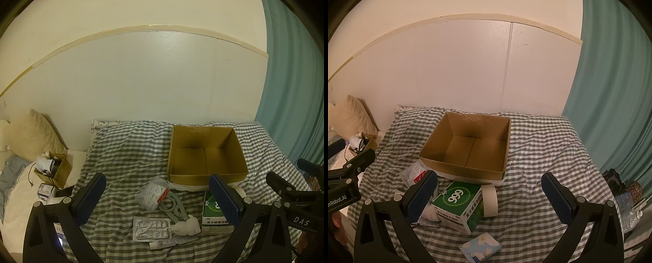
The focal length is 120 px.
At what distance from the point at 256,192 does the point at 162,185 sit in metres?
0.340

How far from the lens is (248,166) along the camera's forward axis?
1.275 feet

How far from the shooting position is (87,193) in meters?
0.072

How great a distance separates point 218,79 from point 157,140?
367mm

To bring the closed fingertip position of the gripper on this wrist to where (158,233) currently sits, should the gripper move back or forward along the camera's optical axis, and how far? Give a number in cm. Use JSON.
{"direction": "forward", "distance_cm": 10.7}

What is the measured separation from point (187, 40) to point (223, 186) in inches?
19.24

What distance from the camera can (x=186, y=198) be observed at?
1.069 feet

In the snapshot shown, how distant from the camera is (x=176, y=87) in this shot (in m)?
0.479

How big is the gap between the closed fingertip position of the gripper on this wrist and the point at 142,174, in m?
0.277

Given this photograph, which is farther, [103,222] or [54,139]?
[54,139]

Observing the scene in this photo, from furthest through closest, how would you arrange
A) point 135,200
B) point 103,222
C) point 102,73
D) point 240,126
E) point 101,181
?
point 240,126 → point 102,73 → point 135,200 → point 103,222 → point 101,181

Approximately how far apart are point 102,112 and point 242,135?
67.5 cm

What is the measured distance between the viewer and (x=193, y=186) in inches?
12.18

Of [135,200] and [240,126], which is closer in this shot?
[135,200]

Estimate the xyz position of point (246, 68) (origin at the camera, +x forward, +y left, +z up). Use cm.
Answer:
(39.3, -40.4, 31.2)

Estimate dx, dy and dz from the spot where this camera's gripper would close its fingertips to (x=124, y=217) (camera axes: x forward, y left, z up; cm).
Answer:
(13.6, 8.9, -17.7)

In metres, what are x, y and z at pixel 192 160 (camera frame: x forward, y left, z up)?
(0.422, -0.122, -0.083)

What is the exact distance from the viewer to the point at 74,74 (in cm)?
41.7

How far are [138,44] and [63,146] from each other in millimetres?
728

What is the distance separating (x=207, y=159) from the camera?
421mm

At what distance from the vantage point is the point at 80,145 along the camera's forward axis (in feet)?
2.187

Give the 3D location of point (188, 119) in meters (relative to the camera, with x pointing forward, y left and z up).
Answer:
(0.569, -0.142, 0.082)

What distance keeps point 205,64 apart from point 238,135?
0.355 metres

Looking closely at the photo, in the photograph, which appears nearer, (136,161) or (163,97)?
(136,161)

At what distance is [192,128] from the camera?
402mm

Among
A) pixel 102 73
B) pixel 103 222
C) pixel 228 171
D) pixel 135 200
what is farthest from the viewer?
pixel 102 73

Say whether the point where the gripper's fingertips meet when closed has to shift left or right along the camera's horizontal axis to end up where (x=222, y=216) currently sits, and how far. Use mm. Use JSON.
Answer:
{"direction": "right", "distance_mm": 166}
